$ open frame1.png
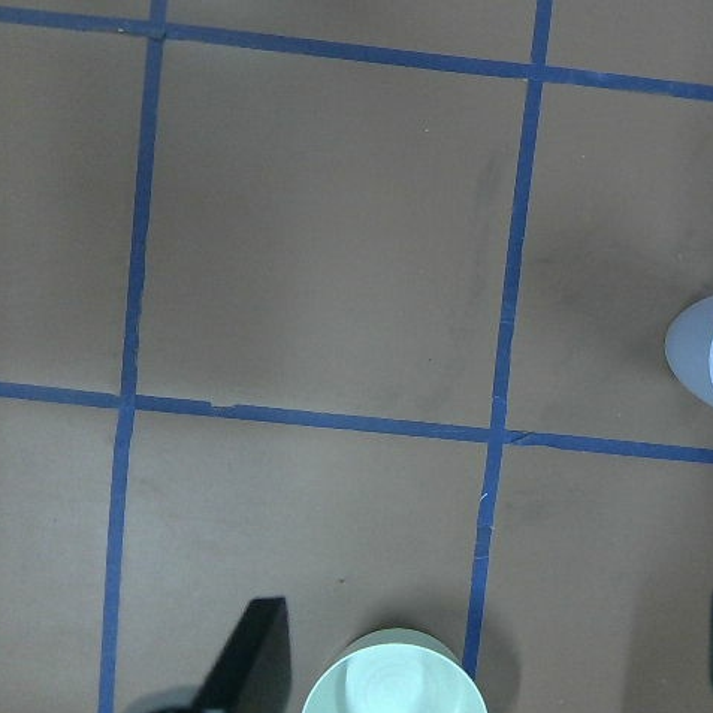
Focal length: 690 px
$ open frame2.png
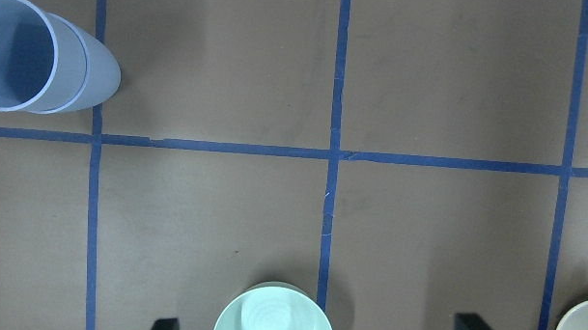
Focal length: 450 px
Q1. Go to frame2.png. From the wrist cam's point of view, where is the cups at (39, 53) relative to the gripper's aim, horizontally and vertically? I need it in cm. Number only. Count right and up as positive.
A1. [-22.6, 13.1]

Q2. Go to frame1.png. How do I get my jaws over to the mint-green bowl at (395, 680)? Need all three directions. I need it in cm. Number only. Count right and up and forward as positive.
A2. [-4.8, -19.4, 29.6]

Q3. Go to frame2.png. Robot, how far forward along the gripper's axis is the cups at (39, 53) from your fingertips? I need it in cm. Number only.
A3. 24.4

